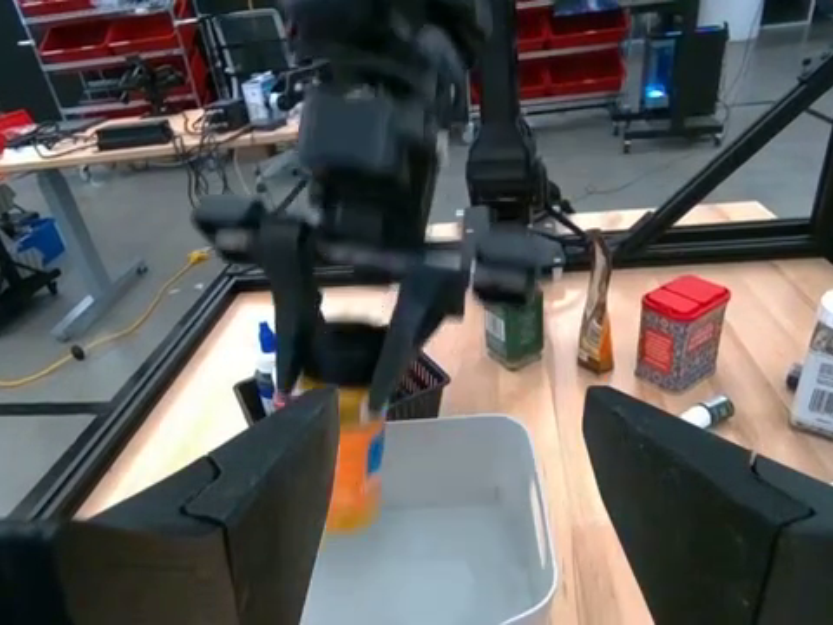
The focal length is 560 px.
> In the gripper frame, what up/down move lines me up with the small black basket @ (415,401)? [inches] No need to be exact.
Down: 6 in.
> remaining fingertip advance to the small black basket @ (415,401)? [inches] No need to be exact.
Roughly 12 in.
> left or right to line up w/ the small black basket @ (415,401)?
Left.
